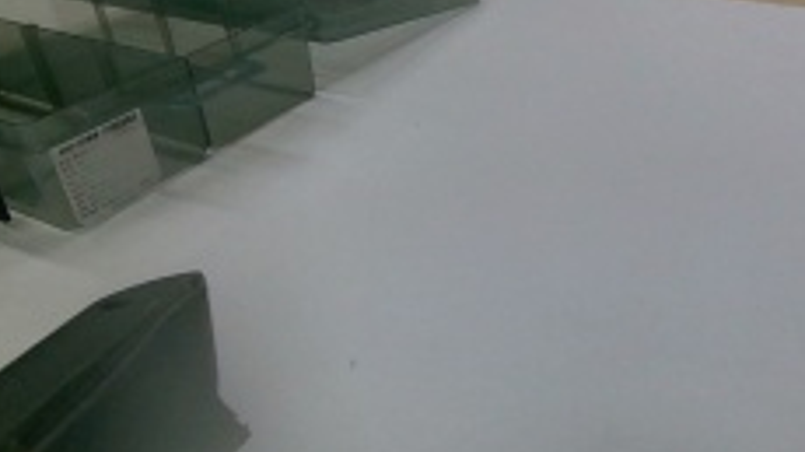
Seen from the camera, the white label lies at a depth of 10.2 in.
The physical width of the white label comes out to 1.2 in.
